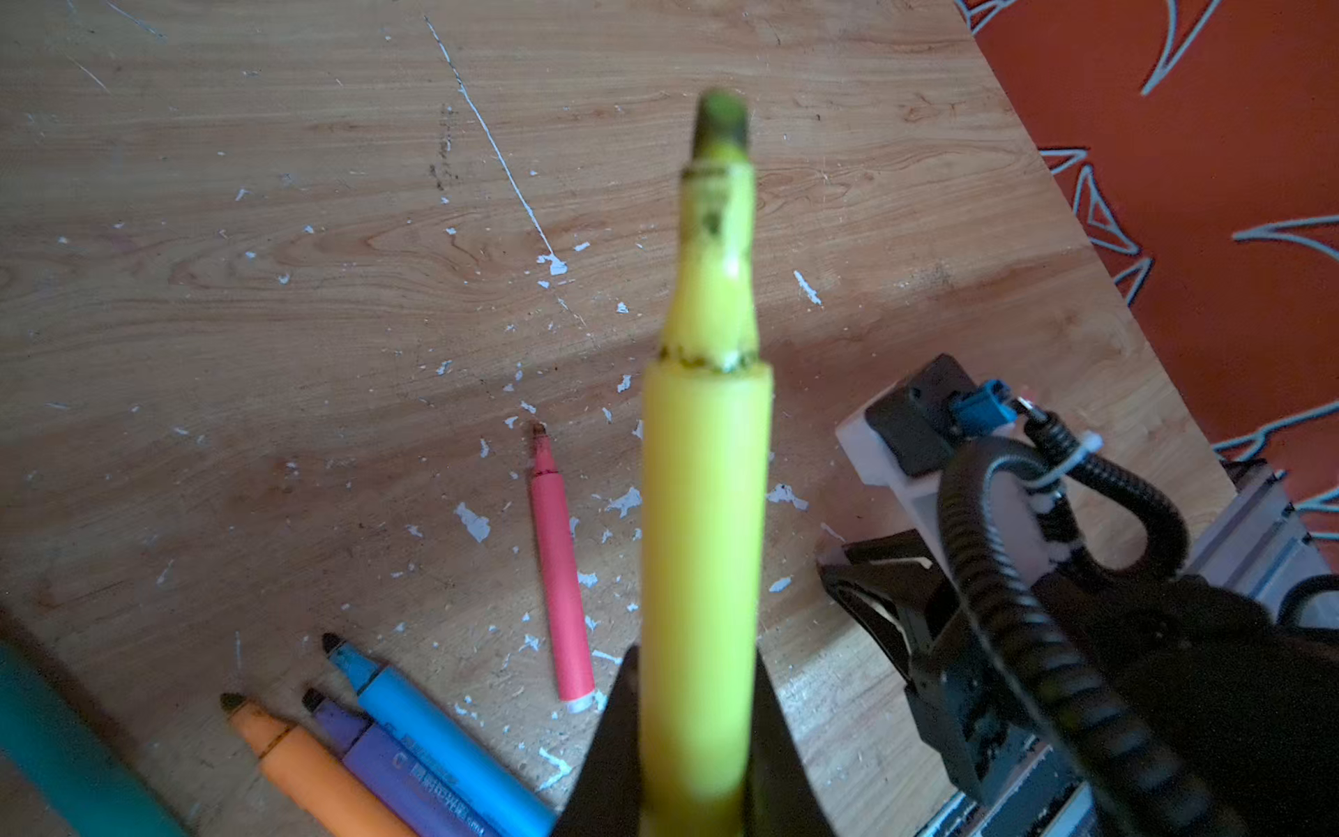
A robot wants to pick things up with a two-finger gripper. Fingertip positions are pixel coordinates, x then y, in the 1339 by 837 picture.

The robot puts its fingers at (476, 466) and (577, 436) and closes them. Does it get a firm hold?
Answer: No

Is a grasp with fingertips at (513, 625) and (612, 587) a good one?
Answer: Yes

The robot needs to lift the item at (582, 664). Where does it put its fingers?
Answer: [[515, 567], [593, 547]]

